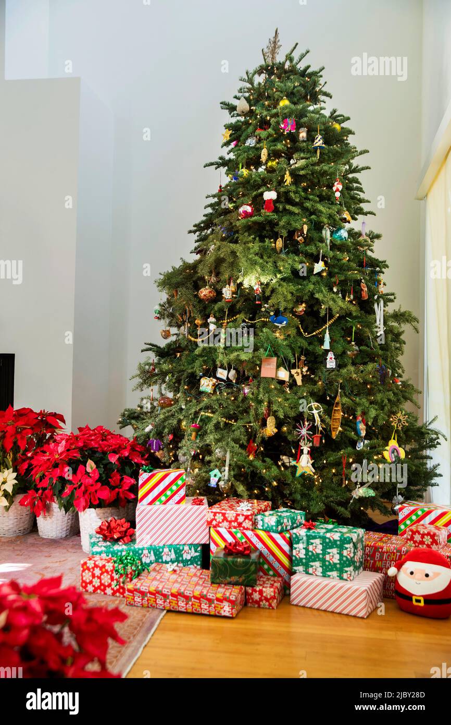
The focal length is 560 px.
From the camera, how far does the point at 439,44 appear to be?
4219 mm

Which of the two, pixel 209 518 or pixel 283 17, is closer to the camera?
pixel 209 518

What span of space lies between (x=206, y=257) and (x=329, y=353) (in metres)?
0.90

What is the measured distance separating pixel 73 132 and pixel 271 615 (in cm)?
426

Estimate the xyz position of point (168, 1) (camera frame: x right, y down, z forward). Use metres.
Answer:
(-0.56, -3.52, 5.46)

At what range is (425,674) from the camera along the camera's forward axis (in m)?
1.88

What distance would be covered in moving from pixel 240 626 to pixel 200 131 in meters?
4.54

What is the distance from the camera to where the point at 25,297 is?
194 inches

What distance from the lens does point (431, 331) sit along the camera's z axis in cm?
444

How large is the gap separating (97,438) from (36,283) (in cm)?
206

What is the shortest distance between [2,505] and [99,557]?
1084mm

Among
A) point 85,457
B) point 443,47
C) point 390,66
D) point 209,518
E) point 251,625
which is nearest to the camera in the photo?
point 251,625

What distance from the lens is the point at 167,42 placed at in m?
5.43

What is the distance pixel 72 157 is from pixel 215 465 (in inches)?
127

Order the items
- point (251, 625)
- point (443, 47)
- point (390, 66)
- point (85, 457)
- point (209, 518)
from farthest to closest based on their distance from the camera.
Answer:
point (390, 66) → point (443, 47) → point (85, 457) → point (209, 518) → point (251, 625)

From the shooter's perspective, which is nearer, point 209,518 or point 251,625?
point 251,625

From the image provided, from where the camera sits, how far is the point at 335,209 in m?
3.21

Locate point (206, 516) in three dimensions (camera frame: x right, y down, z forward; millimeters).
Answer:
(-93, 751, 2730)

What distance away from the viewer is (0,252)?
4961 millimetres

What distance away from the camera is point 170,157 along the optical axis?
17.8 feet

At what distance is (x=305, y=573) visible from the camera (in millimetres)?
2539

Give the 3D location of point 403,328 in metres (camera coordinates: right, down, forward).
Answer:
(1.63, -0.31, 5.11)

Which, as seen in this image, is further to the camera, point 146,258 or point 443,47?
point 146,258
